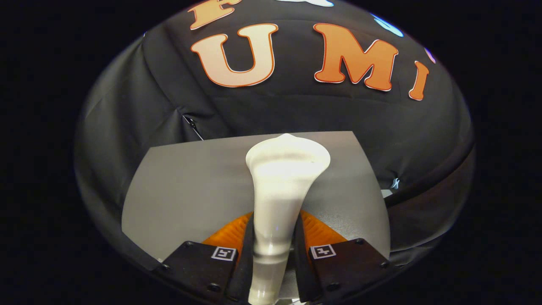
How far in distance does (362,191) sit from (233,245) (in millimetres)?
159

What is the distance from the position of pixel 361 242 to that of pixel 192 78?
28.26 inches

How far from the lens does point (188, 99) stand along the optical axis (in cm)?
51.5

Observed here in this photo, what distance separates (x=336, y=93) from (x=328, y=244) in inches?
21.82

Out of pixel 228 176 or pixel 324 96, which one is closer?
pixel 228 176

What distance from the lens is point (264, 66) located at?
0.385m

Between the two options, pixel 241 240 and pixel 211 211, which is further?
pixel 211 211

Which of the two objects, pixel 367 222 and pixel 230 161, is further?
pixel 230 161

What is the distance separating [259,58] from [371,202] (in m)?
0.535

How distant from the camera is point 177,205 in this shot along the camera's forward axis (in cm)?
15.4

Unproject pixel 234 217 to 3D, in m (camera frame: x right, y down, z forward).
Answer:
(-0.044, 0.078, 0.141)

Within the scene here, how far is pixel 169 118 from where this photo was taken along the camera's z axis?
55.5cm

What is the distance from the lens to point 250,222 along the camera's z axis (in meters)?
0.106

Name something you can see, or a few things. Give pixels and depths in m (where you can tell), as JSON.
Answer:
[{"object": "garment steamer", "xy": [281, 186]}, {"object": "grey desk", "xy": [186, 191], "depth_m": 0.170}]

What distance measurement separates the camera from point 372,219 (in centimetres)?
11.6

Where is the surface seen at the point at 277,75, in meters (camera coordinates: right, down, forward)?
(0.015, -0.338, 0.414)

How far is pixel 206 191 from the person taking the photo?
167mm

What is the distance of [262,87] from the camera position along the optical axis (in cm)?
46.1
